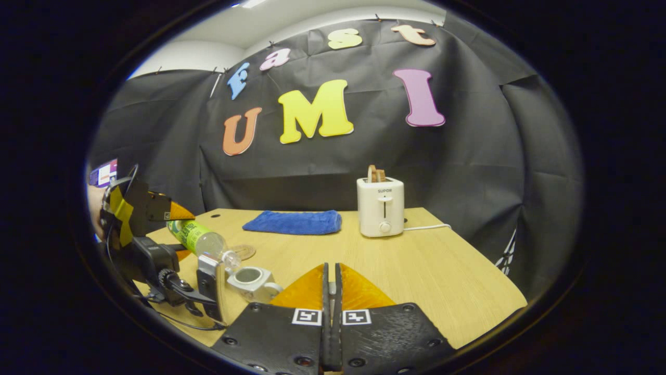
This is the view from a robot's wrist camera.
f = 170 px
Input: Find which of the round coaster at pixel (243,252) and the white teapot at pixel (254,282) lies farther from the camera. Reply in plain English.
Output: Depth comparison of the round coaster at pixel (243,252) and the white teapot at pixel (254,282): the farther is the round coaster.
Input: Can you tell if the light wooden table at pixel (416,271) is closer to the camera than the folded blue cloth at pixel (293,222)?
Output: Yep.
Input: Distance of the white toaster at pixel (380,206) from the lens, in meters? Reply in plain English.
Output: The z-distance from the camera to the white toaster at pixel (380,206) is 0.412 m.
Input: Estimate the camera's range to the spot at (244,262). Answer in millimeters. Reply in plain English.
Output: From the viewpoint of this photo, the spot at (244,262) is 312 mm away.
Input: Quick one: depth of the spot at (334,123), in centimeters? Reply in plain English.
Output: The estimated depth of the spot at (334,123) from the camera is 64.6 cm.
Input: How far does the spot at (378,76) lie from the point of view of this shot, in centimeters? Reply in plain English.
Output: The depth of the spot at (378,76) is 53.8 cm.
